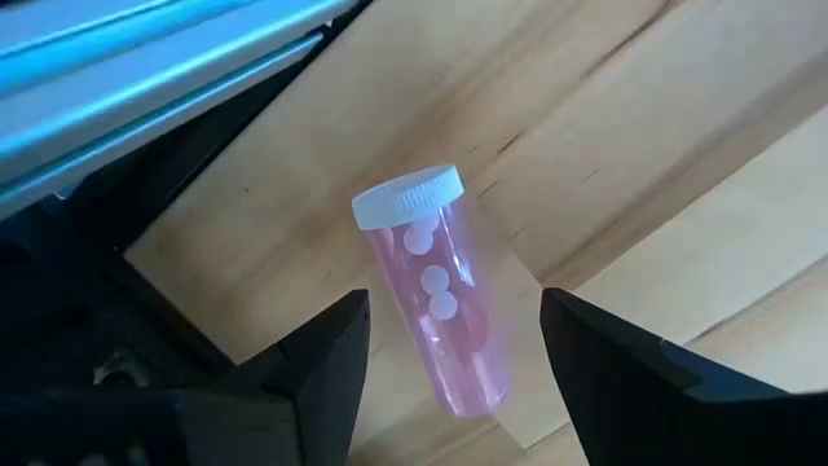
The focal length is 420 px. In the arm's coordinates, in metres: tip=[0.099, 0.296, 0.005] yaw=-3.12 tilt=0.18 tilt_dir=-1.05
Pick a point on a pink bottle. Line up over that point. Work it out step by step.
Pink bottle: pixel (434, 304)
Where the gripper would land: (462, 290)
Gap right in the image ~ -0.008 m
Gap up in the image ~ -0.004 m
Image right, in the arm's axes = (cos(yaw), sin(yaw)) = (cos(-3.12), sin(-3.12)) = (-1.000, -0.022)
Image up, in the arm's axes = (-sin(yaw), cos(yaw)) = (0.022, -1.000)
Move = gap right * image right + gap up * image up = -0.008 * (-1.000, -0.022) + (-0.004) * (0.022, -1.000) = (0.008, 0.004) m
New position = tip + move = (0.099, 0.296) + (0.008, 0.004) = (0.107, 0.300) m
Distance to move = sqrt(0.008**2 + 0.004**2) = 0.009 m
Already lined up (within 0.02 m)? 0.009 < 0.02, so yes
